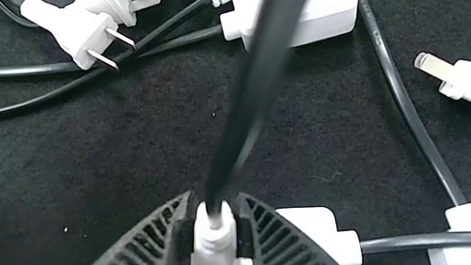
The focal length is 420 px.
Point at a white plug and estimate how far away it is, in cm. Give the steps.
Location: (84, 32)
Edge pixels: (60, 46), (91, 12)
Span in pixels = √((91 − 60)² + (46 − 12)²) = 46 px
Actual span ≈ 1.9 cm
Distance from the camera = focal length × actual span / span in pixels = 420 × 1.9 / 46 = 17.3 cm
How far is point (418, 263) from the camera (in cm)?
15.2
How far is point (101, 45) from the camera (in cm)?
18.1
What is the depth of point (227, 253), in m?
0.119
